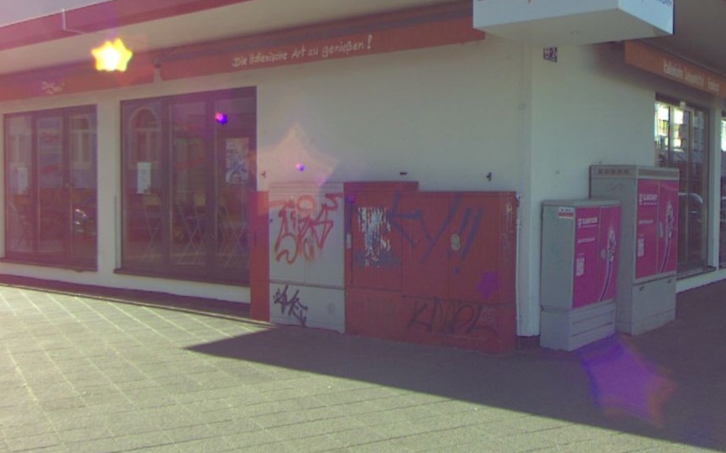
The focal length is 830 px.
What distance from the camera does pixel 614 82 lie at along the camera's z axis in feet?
30.4

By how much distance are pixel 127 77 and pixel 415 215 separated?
4.91 m

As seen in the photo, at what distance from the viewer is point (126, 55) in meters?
11.2

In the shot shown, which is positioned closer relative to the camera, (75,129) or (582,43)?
(582,43)

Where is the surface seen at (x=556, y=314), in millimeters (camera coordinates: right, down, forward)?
(1839, 804, 7907)

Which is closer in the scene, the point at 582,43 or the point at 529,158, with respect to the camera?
the point at 529,158

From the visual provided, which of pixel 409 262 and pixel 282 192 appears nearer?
pixel 409 262

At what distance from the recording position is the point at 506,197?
768 cm

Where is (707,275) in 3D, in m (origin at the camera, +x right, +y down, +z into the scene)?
(5.09, 0.70, 12.22)

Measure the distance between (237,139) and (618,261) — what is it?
16.0ft

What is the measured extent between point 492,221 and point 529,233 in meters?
0.41

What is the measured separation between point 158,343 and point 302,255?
1881mm

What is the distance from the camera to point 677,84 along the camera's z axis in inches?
429

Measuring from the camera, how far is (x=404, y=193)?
832cm

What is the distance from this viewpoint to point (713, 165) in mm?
12497

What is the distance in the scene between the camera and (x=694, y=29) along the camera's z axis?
986 centimetres

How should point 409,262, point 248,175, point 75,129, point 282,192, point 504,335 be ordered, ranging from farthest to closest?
1. point 75,129
2. point 248,175
3. point 282,192
4. point 409,262
5. point 504,335

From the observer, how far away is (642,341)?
26.4 ft

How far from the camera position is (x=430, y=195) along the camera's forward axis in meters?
8.09

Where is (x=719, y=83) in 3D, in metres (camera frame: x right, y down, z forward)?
(4.82, -1.86, 11.12)

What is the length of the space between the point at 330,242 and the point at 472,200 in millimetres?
1862

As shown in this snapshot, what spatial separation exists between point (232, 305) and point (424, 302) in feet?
10.3

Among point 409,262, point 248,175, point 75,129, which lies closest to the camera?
point 409,262
